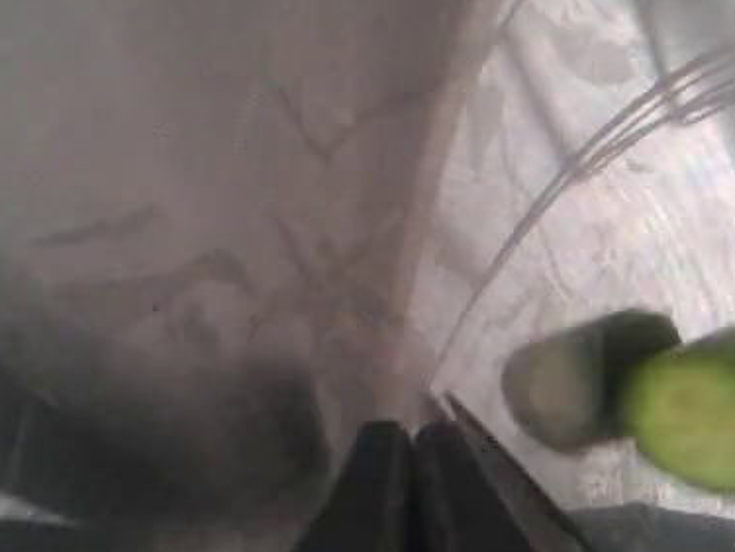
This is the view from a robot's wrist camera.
Operator: The surface at (153,323) is it farther from camera than the surface at (704,214)? (Y/N)
Robot: N
Operator: The surface at (2,419) is it farther from camera than the surface at (385,513)? (Y/N)
Robot: Y
Operator: The surface at (177,457) is it farther from camera than the surface at (677,325)? (Y/N)
Robot: N
Operator: For this image, determine the depth of the plate at pixel (171,104). Answer in centimetres.
Robot: Approximately 13.0 centimeters
Operator: What depth does the camera see the surface at (116,269) at in centimetres?
Robot: Approximately 12.8 centimeters
Operator: Between the plate at pixel (171,104) and the surface at (385,513), how far is it in centimetres?
Robot: Approximately 6.5 centimeters
